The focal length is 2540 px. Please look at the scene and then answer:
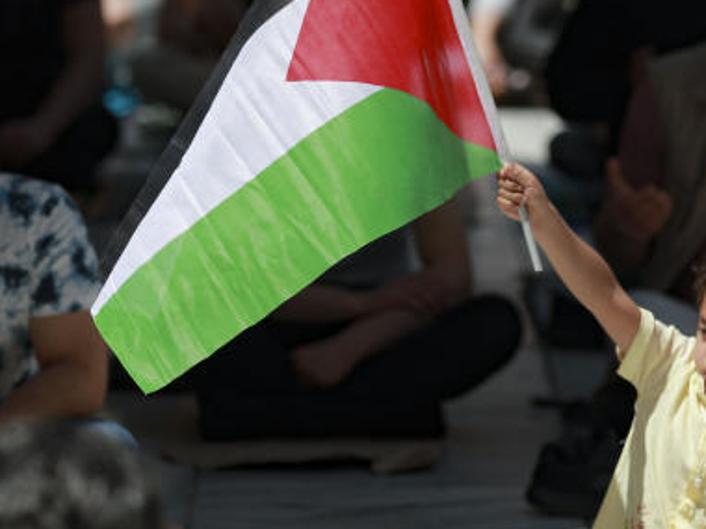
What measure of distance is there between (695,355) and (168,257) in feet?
3.43

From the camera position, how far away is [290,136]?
487 cm

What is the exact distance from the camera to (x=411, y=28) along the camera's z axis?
501cm

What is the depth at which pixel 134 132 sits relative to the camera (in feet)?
35.8

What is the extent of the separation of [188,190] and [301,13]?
43 cm

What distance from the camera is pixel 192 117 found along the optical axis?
4912 millimetres

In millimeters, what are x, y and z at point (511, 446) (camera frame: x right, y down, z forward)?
(450, 517, 7200)

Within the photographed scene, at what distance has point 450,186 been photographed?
4958mm

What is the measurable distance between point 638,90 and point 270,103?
2191mm

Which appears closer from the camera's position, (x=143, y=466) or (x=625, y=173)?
(x=143, y=466)

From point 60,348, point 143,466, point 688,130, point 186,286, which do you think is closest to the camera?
point 143,466

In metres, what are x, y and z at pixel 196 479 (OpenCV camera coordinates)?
(-0.42, 0.58, 6.88)

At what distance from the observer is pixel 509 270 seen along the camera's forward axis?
8.90m

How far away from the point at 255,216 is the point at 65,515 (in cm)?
209

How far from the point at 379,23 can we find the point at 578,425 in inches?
77.0

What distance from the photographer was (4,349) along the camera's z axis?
566 cm

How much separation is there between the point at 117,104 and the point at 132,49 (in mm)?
1407

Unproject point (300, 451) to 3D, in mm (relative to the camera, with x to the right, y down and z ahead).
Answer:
(-144, 515, 7002)

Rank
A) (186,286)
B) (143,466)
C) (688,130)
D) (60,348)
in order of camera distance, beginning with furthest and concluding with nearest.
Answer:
(688,130) → (60,348) → (186,286) → (143,466)

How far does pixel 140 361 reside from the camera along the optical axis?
473 centimetres

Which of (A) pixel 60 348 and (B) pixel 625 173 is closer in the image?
(A) pixel 60 348

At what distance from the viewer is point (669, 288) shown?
6746 mm

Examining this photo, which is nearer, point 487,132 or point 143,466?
point 143,466
